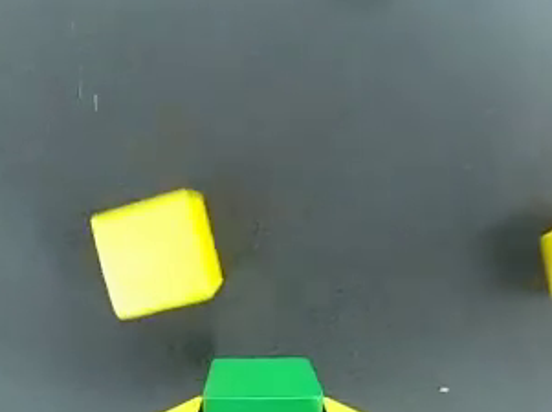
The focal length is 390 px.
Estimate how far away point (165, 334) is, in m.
0.14
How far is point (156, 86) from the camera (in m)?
0.13
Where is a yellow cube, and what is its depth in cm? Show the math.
Position in the image: (156, 251)
Opposite edges: (144, 200), (171, 310)
Size in pixels = √((171 - 144)² + (310 - 200)²) = 113 px
Physical size ≈ 3.2 cm
Distance from the camera = focal length × physical size / size in pixels = 390 × 3.2 / 113 = 11.0 cm
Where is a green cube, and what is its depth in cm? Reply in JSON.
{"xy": [261, 405], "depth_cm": 9.6}
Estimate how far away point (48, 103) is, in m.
0.13
